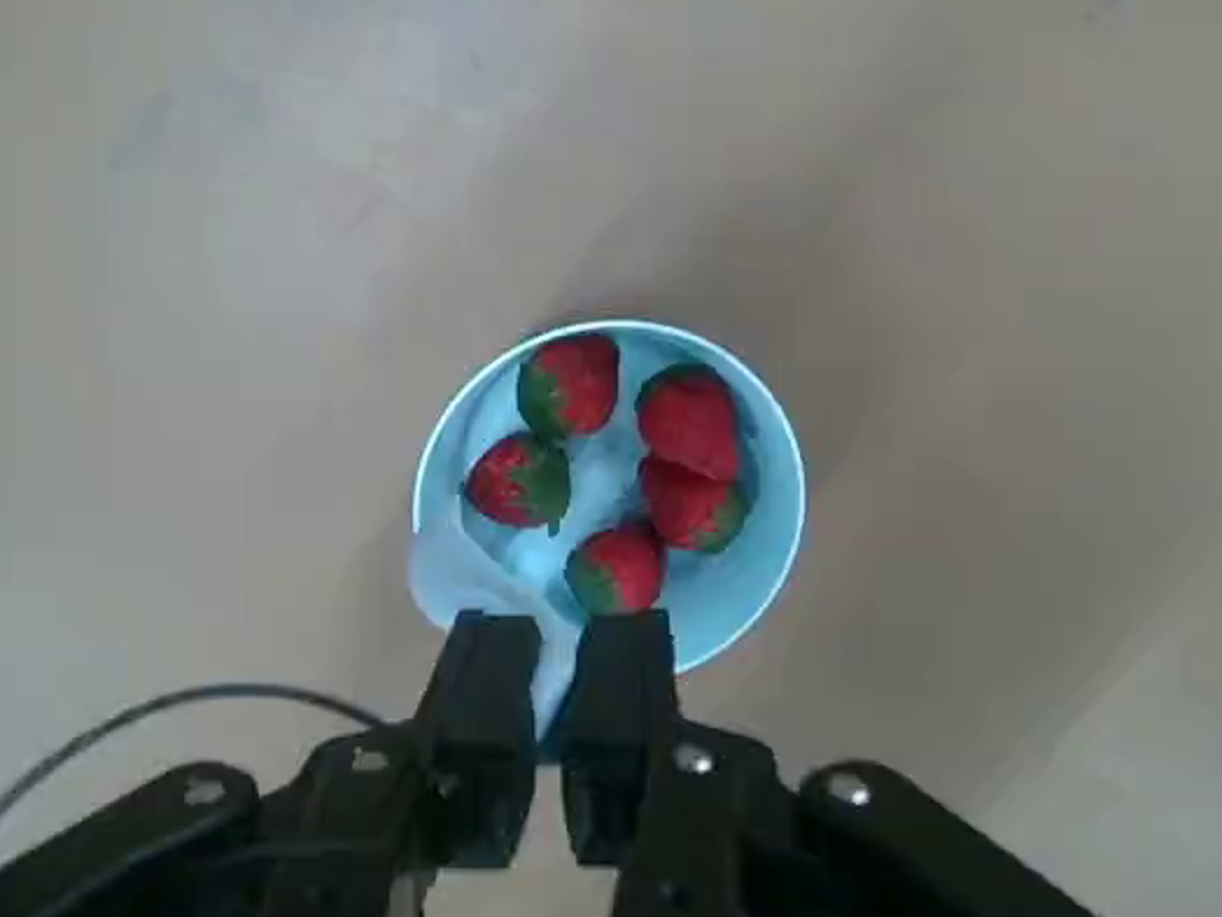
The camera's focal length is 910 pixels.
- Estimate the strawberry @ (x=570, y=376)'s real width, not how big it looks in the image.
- About 0.031 meters
